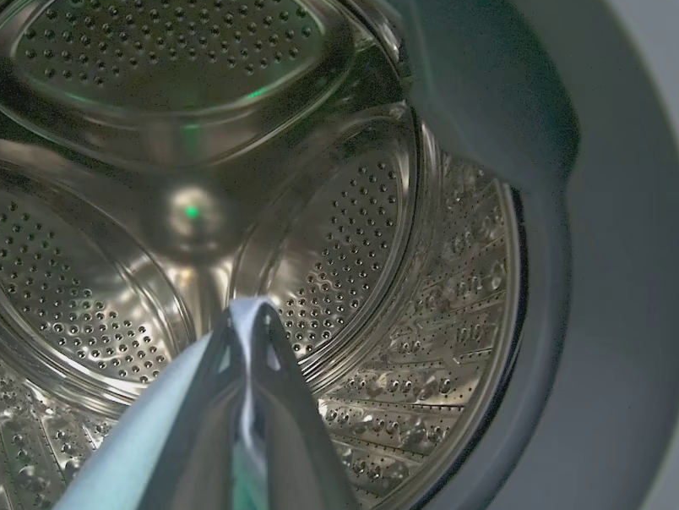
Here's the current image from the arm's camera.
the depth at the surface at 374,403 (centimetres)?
41.8
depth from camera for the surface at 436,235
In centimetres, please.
41.8
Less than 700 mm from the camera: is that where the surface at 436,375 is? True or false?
True
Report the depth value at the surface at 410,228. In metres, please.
0.435
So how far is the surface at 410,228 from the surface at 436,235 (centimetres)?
2.8
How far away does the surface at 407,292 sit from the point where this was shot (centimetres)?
44.2
